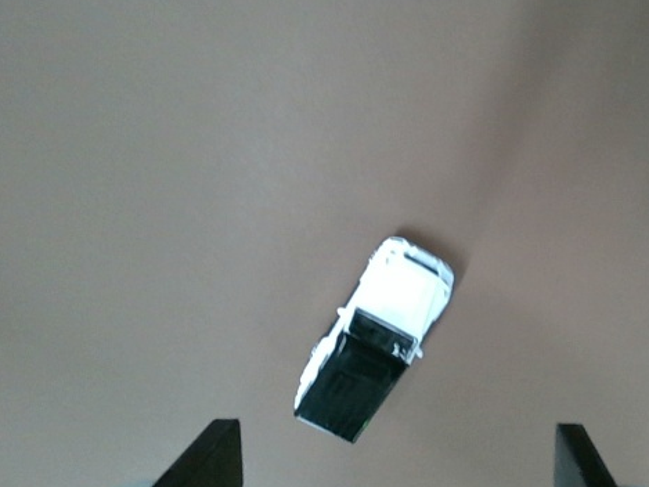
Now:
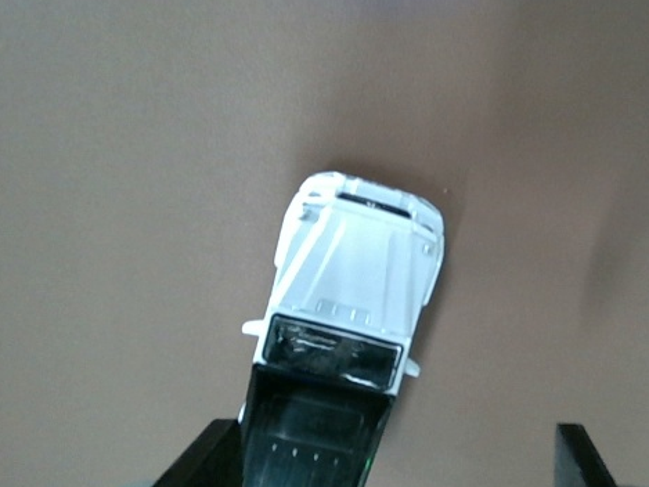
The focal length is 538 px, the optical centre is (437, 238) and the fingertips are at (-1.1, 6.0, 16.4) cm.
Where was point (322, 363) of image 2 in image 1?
[376, 339]
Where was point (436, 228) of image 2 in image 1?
[449, 283]
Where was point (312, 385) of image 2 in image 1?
[368, 348]
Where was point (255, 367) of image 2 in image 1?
[344, 332]
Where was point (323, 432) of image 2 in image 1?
[368, 374]
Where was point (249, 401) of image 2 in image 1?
[338, 349]
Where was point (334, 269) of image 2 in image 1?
[392, 292]
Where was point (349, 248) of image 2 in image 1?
[403, 284]
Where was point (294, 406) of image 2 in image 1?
[356, 357]
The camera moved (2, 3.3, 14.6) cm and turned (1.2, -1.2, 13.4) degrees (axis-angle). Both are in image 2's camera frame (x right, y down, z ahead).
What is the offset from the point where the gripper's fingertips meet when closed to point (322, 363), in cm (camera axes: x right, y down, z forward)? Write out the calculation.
Same point in image 1: (376, 339)
Lens distortion: small
Without the rotation = (376, 339) rotated by (-1.2, 1.2, -13.4) degrees = (413, 361)
Disparity in x = 413 − 322 = 91 px
Pixels from centre = 413 − 437 = -24 px
Depth = (focal length × move right − pixels from centre × move ahead) / disparity = (538 × 2 − (-24) × 14.6) / 91 = (1076 − (-350.4)) / 91 = 1426.4 / 91 = 15.7 cm
Right of the camera = (x − centre x) × depth / focal length = (322 − 437) × 15.7 / 538 = -3.4 cm
Down from the camera = (y − centre y) × depth / focal length = (363 − 238) × 15.7 / 538 = 3.6 cm
From the fingertips = (right, down, depth) − fingertips = (-3.4, 3.6, 15.7) − (-1.1, 6.0, 16.4) = (-2.3, -2.4, -0.7) cm
Between the fingers? no
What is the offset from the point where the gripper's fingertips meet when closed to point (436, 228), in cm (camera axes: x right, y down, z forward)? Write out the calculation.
Same point in image 1: (449, 283)
Lens distortion: small
Without the rotation = (449, 283) rotated by (-1.2, 1.2, -13.4) degrees = (472, 289)
Disparity in y = 289 − 228 = 61 px
Pixels from centre = 289 − 238 = 51 px
Depth = (focal length × move down − pixels from centre × move ahead) / disparity = (538 × 3.3 − 51 × 14.6) / 61 = (1775.4 − 744.6) / 61 = 1030.8 / 61 = 16.9 cm
Right of the camera = (x − centre x) × depth / focal length = (436 − 437) × 16.9 / 538 = 0.0 cm
Down from the camera = (y − centre y) × depth / focal length = (228 − 238) × 16.9 / 538 = -0.3 cm
From the fingertips = (right, down, depth) − fingertips = (0.0, -0.3, 16.9) − (-1.1, 6.0, 16.4) = (1.1, -6.3, 0.5) cm
Between the fingers? no
